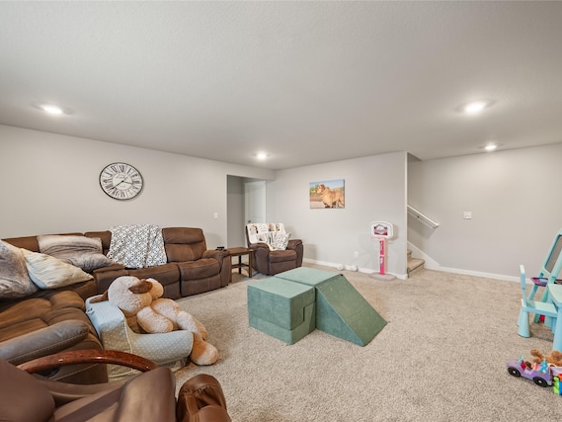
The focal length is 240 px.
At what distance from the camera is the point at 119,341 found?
1.69 meters

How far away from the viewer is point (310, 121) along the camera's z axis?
278cm

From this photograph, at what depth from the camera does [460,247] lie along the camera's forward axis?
4.51m

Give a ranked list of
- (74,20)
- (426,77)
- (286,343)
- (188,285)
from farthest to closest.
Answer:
(188,285) → (286,343) → (426,77) → (74,20)

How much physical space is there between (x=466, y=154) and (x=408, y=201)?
1333 millimetres

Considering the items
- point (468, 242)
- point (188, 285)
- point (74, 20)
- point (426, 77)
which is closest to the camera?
point (74, 20)

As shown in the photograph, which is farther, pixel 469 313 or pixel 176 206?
pixel 176 206

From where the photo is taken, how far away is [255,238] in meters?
4.90

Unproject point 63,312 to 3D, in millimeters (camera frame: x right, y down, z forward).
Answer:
(-1579, 741, 1779)

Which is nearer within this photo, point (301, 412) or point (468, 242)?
point (301, 412)

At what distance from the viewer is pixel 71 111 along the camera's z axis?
2.54 m

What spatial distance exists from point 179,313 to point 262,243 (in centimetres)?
259

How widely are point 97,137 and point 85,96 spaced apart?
5.07 ft

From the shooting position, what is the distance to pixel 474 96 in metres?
2.10

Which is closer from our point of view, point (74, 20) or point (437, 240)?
point (74, 20)

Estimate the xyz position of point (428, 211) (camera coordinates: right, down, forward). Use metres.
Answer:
(3.11, 0.00, 4.91)

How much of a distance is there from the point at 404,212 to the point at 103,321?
172 inches

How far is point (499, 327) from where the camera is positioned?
2.40 meters

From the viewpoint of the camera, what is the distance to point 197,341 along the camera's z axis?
2.00m

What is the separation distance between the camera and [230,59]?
166cm

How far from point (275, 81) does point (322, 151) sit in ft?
8.10

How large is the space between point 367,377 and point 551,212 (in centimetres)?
434

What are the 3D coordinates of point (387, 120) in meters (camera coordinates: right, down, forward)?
(1.25, -1.06, 2.72)
